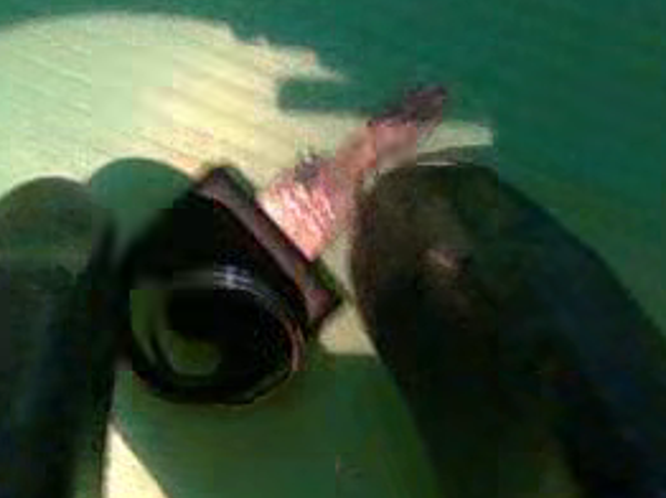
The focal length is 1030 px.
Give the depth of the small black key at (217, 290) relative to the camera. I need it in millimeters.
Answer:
That's 110 mm.
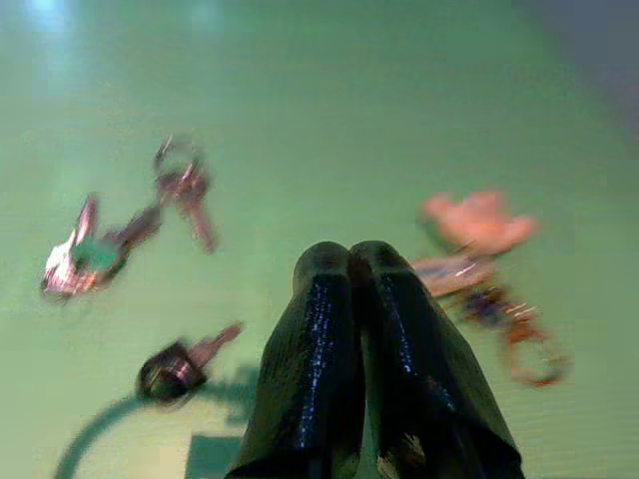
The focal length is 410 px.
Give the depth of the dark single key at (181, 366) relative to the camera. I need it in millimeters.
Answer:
That's 152 mm.
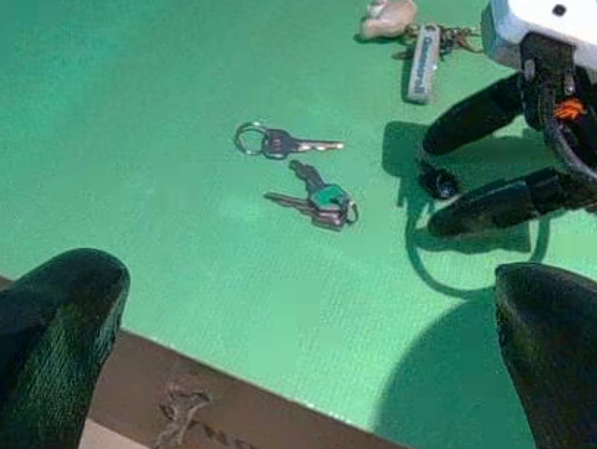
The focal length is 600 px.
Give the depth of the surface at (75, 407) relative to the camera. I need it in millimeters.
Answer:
That's 82 mm.
